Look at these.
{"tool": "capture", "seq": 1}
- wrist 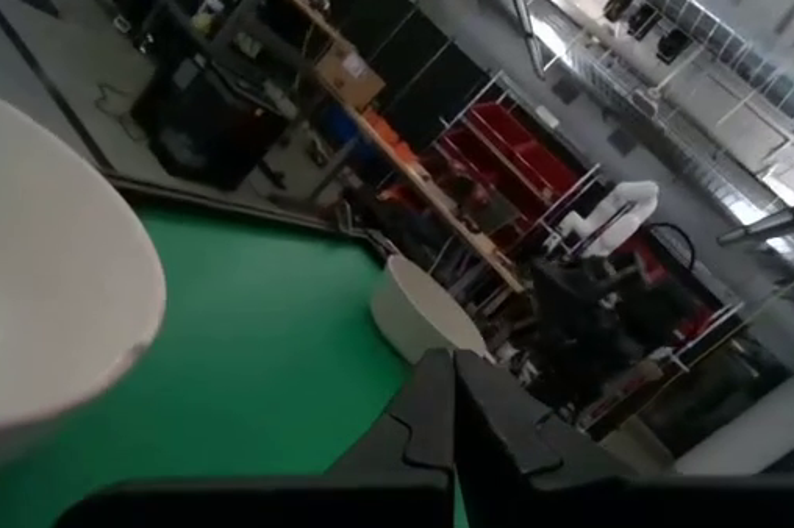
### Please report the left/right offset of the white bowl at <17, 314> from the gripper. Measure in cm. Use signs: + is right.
-18.9

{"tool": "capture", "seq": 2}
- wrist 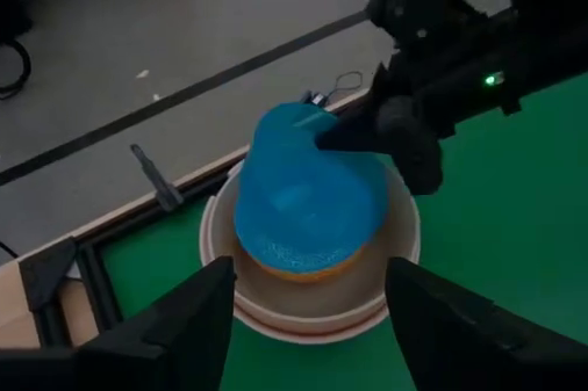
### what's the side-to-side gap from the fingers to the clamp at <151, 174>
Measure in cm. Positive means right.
-16.0

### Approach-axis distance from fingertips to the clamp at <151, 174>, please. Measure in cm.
31.7

